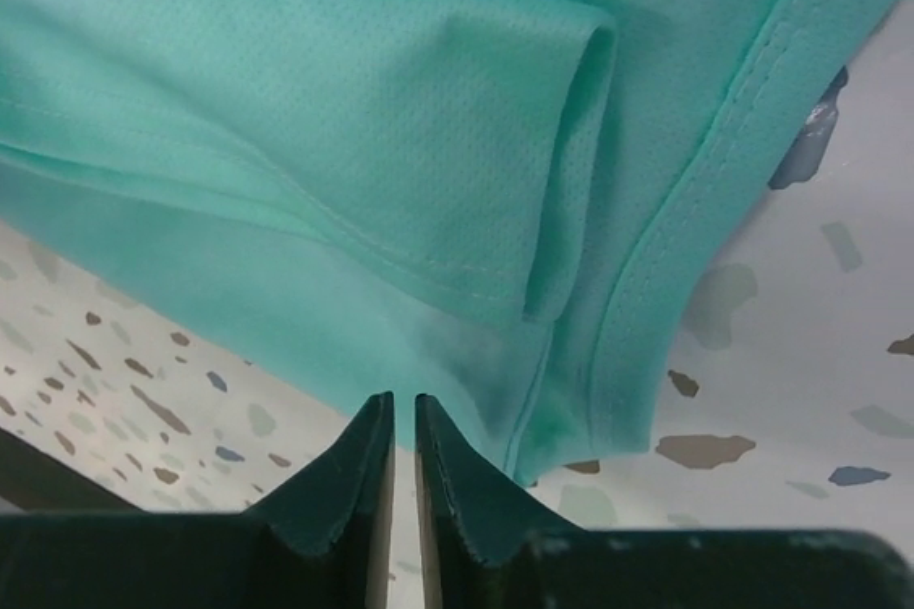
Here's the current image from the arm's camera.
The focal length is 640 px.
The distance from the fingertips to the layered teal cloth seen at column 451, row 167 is 6.5 centimeters.
